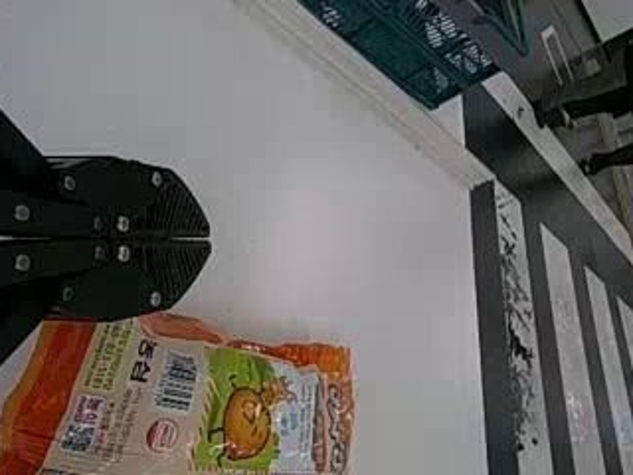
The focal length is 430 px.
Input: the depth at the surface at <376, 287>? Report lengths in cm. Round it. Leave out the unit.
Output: 46
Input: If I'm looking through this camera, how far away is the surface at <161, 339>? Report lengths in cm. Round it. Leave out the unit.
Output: 23
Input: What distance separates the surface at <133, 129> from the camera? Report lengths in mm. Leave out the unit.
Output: 323
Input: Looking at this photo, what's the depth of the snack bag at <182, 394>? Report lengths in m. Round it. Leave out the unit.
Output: 0.22
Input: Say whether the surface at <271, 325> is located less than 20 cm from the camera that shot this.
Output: Nope.
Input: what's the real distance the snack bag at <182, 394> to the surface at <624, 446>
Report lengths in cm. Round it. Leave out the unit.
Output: 403
